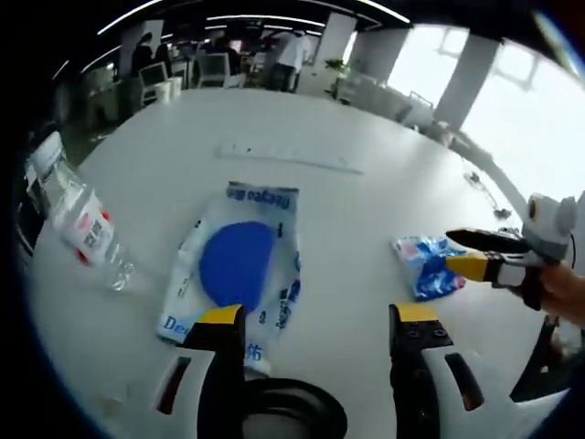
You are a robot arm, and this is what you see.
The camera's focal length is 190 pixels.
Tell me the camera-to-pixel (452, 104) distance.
Around 1753 mm.
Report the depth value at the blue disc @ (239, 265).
Around 183 mm.
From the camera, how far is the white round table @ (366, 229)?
Around 281 mm.
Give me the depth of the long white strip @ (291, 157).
Around 354 mm.
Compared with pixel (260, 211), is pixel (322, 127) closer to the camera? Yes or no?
No.
